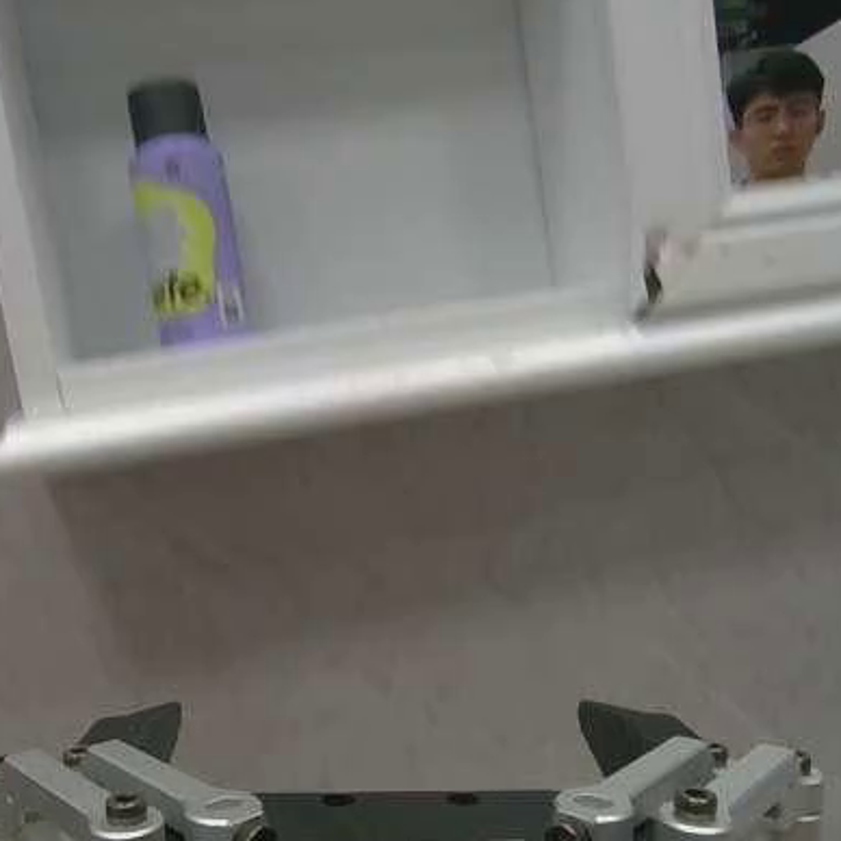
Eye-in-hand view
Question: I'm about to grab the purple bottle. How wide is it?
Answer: 0.04 m

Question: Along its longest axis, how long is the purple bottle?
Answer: 0.12 m

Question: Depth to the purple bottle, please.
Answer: 0.38 m

